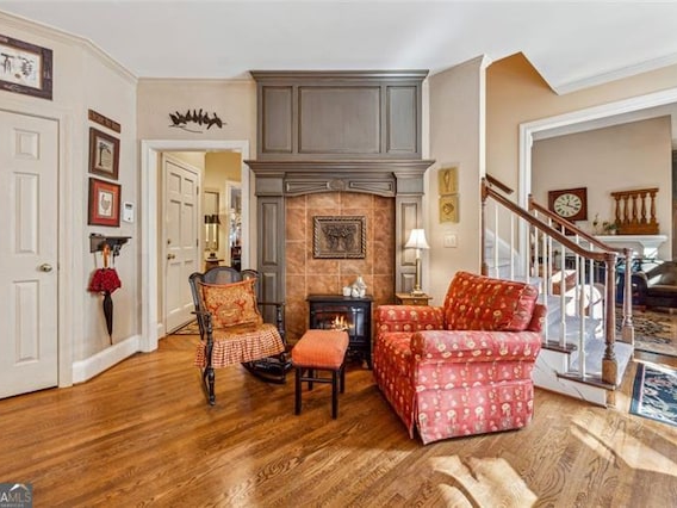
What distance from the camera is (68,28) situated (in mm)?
2686

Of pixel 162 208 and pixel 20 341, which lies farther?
pixel 162 208

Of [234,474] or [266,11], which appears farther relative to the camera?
[266,11]

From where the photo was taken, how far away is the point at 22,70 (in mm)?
2583

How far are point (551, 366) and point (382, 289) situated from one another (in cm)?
160

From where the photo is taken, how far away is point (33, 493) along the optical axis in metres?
1.59

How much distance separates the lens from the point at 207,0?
7.92ft

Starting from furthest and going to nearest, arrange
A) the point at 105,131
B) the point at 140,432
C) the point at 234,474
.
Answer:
the point at 105,131 > the point at 140,432 > the point at 234,474

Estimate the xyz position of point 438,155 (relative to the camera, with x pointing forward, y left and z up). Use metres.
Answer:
(3.48, -1.02, 1.00)

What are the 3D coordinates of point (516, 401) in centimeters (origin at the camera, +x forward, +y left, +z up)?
(208, -109, -90)

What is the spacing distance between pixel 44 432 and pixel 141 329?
5.01ft

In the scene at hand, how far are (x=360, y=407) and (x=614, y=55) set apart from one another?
3.83 m

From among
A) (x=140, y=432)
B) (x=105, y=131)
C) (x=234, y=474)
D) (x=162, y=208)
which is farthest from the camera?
(x=162, y=208)

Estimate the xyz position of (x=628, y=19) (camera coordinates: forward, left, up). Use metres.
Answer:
(2.65, -2.26, 1.82)

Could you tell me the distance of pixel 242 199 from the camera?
360 centimetres

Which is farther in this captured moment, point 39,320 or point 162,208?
point 162,208

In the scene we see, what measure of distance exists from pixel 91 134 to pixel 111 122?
12.0 inches

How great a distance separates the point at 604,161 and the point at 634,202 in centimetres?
91

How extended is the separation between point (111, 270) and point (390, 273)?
2.62m

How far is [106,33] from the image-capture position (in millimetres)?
2788

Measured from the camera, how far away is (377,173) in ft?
11.3

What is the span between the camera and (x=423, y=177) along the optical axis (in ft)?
11.5

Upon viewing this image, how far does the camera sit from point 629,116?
16.4ft
